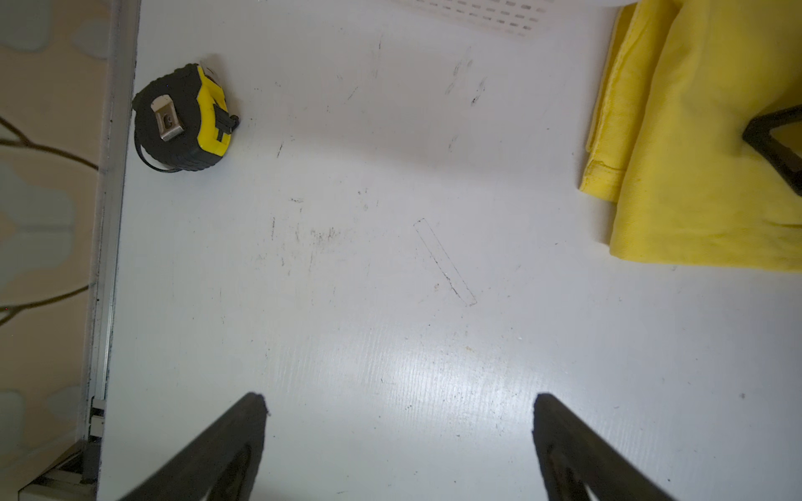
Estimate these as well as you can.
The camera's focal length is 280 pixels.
> Need to align with the tape measure: what's my horizontal and vertical correction?
[1] right: 172 millimetres / down: 70 millimetres [2] left: 172 millimetres / up: 70 millimetres [3] right: 172 millimetres / up: 70 millimetres [4] left: 172 millimetres / down: 70 millimetres
[2]
> Compute the lateral displacement of the yellow cloth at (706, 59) from the center of the fingertips.
[1] right: 257 millimetres [2] left: 257 millimetres
[1]
> Is the gripper going to be short of the tape measure even after moving 100 millimetres in the direction it points?
[1] No [2] Yes
[2]
> After going 100 millimetres forward, am I still short of the yellow cloth?
[1] No [2] Yes
[2]
